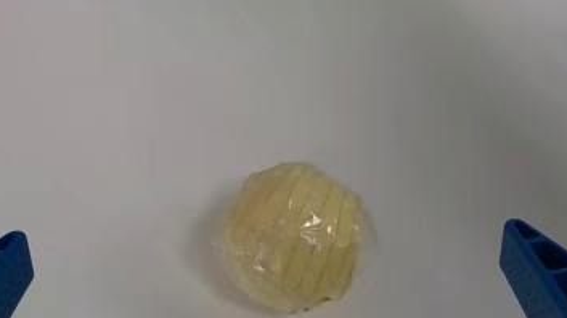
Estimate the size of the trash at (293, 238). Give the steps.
Real span: about 6.7 cm
Edge pixels: (247, 297), (338, 183)
Apparent span = sqrt((338 - 247)^2 + (297 - 183)^2) = 146 px
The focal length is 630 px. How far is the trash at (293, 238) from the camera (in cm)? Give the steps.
Distance = focal length * real span / apparent span = 630 * 6.7 / 146 = 28.9 cm
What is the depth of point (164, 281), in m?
0.304
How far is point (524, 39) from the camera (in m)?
0.508
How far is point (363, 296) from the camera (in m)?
0.329
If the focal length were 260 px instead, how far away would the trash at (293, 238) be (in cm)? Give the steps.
Distance = focal length * real span / apparent span = 260 * 6.7 / 146 = 11.9 cm
